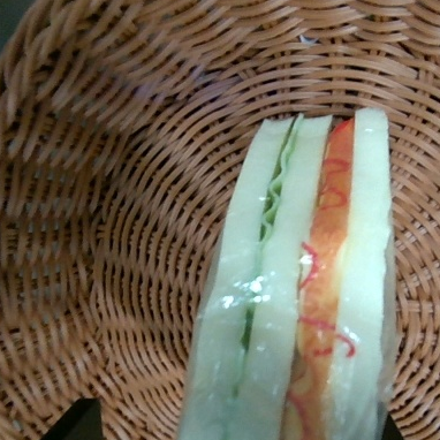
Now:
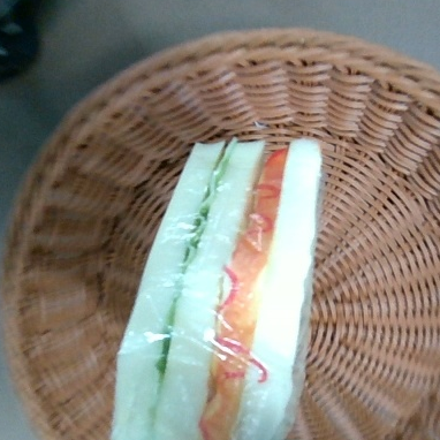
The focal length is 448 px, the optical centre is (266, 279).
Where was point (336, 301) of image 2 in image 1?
[410, 297]
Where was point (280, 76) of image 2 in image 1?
out of view
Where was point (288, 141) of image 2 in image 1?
[348, 66]
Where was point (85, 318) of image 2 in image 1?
[69, 311]
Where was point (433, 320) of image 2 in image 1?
out of view
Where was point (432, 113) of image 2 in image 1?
out of view
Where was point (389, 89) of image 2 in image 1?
out of view
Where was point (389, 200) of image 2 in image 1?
out of view
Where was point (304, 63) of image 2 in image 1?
out of view
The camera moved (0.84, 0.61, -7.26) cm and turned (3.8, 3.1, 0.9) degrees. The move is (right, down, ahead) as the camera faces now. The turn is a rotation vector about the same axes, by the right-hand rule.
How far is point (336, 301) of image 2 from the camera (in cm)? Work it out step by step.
Same point in image 1: (410, 297)
Lens distortion: small
Without the rotation = (410, 297) rotated by (-3.8, -3.1, -0.9) degrees = (385, 324)
Shift in x = 385 − 336 = 49 px
Pixels from centre = 385 − 266 = 119 px
Depth = (focal length × move right − pixels from centre × move ahead) / shift = (448 × 0.84 − 119 × (-7.26)) / 49 = (376.32 − (-863.94)) / 49 = 1240.26 / 49 = 25.3 cm
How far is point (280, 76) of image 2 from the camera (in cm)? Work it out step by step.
Same point in image 1: out of view, so can't triangulate
Depth ≈ 21.7 cm
